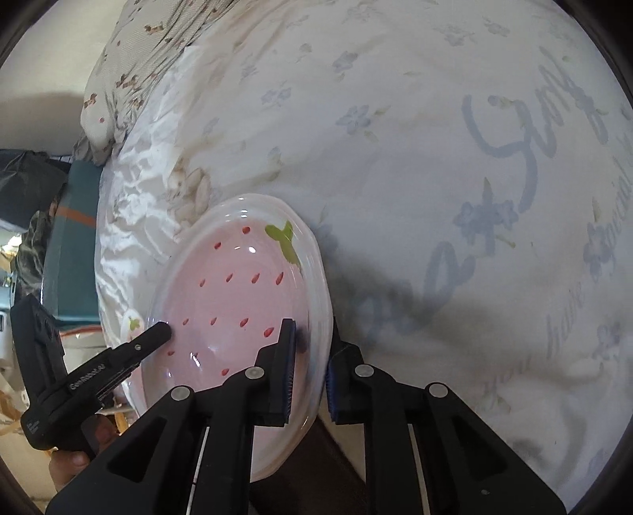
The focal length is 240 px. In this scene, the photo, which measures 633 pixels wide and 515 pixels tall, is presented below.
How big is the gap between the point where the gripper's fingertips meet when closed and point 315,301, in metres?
0.031

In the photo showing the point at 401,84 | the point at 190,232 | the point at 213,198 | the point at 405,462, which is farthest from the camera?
the point at 213,198

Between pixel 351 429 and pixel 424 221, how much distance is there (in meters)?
0.131

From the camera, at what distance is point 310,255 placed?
115 millimetres

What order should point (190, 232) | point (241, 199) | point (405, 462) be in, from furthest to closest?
point (190, 232) > point (241, 199) > point (405, 462)

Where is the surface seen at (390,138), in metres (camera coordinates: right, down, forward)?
(0.045, -0.067, 0.113)

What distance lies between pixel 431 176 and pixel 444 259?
0.132 feet

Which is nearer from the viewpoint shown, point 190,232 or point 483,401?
point 483,401

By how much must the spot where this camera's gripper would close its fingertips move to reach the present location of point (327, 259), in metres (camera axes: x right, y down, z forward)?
(0.010, -0.039, 0.002)

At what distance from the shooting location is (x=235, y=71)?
21.7 centimetres

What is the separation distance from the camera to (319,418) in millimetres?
142

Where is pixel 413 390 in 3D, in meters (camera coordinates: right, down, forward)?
(0.037, 0.044, 0.071)

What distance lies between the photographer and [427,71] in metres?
0.099

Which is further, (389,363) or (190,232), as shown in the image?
(190,232)

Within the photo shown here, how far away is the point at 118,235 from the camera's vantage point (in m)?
0.421

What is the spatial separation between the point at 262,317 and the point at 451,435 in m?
0.120

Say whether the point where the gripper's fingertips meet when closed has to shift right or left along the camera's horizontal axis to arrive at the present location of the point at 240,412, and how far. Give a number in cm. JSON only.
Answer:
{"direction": "left", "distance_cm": 2.0}

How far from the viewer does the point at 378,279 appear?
0.113 metres

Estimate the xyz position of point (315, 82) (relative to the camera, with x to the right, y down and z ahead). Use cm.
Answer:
(0.7, -13.8, 14.8)

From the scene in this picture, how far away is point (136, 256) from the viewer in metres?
0.346

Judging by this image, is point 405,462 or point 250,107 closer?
point 405,462

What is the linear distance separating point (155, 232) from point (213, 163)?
16.3cm

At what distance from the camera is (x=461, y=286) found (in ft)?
0.289

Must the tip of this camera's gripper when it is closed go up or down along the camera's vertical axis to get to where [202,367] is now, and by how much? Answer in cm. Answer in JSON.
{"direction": "down", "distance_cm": 4.4}

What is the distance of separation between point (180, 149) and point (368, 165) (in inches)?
10.51

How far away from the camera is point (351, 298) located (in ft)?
0.397

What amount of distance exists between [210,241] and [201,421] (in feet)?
0.449
